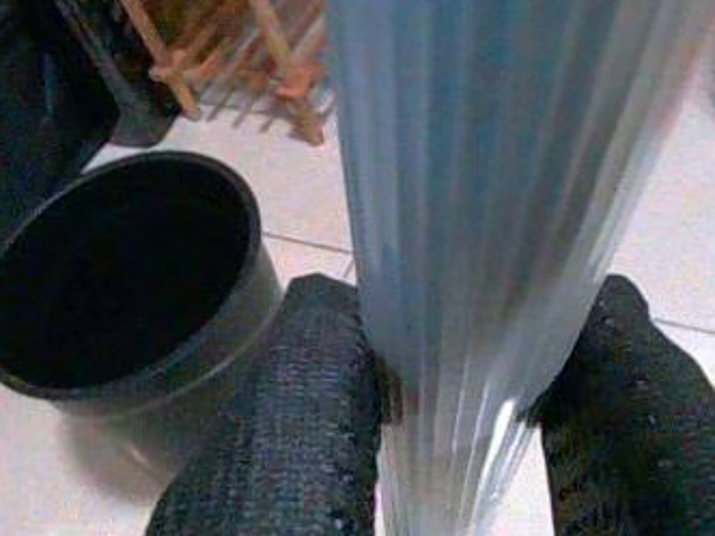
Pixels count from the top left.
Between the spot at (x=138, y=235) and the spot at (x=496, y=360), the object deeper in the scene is the spot at (x=138, y=235).
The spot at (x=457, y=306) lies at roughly 65 millimetres from the camera.
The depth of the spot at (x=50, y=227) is 818 millimetres.
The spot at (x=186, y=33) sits 1184 millimetres from the camera.
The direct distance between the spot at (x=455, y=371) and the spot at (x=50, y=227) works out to 802 millimetres.
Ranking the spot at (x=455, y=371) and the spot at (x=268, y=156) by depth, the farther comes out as the spot at (x=268, y=156).
